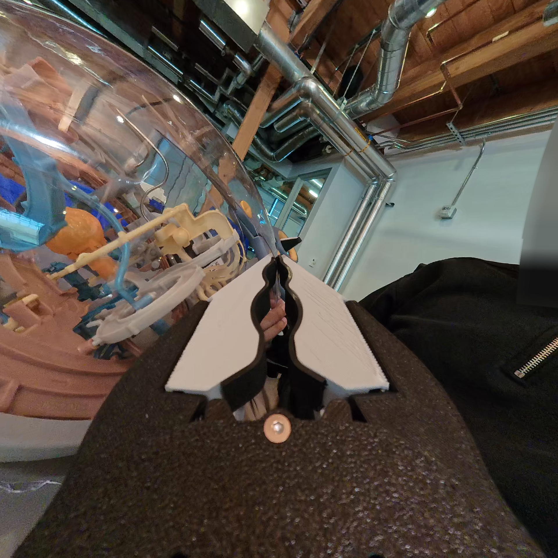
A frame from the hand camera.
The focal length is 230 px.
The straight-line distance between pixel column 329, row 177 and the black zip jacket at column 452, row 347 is 3.47 m.
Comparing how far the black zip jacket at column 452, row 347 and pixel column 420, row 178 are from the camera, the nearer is the black zip jacket at column 452, row 347.
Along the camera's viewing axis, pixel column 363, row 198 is 3.26 m out.
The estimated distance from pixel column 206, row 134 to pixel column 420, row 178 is 3.42 m.
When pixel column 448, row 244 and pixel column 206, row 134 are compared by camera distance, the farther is pixel column 448, row 244.
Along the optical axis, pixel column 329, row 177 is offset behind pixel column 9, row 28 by 3.27 m.
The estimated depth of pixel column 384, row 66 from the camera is 1.92 m.
